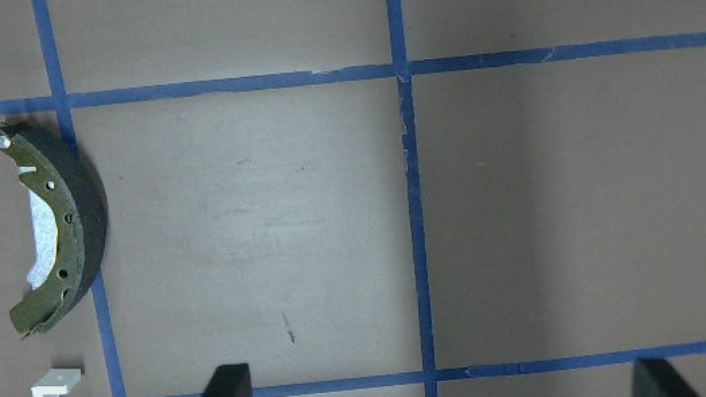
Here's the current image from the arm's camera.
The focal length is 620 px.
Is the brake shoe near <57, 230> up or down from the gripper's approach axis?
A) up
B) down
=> B)
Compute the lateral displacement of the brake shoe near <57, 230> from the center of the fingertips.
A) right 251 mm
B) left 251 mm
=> B)
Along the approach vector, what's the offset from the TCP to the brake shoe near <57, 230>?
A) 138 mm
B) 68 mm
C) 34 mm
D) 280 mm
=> D)
